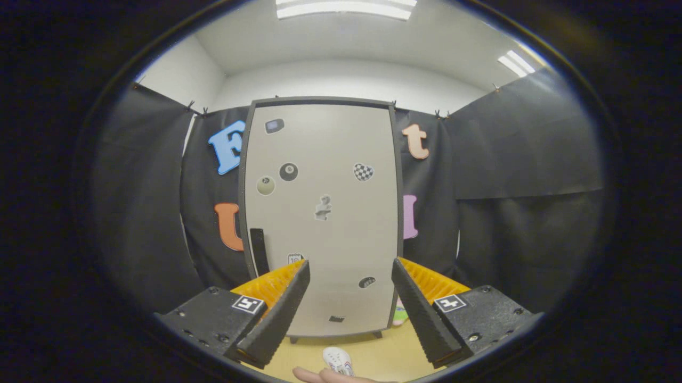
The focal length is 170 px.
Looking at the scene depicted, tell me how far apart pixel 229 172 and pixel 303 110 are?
0.741 m

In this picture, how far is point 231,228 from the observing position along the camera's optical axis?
808 millimetres

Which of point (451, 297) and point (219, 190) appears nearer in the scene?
point (451, 297)

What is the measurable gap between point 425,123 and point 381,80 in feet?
2.224

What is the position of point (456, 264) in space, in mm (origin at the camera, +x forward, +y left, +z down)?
(878, -745, 555)

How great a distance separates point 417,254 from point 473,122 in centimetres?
98.3

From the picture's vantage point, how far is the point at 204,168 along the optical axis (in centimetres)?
80.5

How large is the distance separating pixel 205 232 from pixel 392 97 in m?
1.790

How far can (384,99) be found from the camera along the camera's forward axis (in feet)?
3.766

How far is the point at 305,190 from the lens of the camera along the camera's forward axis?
0.359 metres

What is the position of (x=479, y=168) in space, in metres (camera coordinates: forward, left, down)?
(0.673, -0.688, -0.143)

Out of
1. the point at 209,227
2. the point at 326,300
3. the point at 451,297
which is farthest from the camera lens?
the point at 209,227

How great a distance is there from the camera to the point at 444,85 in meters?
1.204

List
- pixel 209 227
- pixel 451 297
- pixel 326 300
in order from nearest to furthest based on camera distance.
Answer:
pixel 451 297 < pixel 326 300 < pixel 209 227

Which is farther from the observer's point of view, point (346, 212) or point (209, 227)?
point (209, 227)

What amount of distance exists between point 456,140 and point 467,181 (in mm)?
289

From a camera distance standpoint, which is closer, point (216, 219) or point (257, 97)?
point (216, 219)

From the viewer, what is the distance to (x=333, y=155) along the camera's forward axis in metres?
0.375

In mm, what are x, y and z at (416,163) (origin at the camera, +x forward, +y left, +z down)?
(990, -437, -215)

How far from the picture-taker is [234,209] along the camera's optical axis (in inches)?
32.20

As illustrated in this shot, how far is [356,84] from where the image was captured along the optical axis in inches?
45.58

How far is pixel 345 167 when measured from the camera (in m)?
0.376

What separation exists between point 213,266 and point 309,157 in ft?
3.638
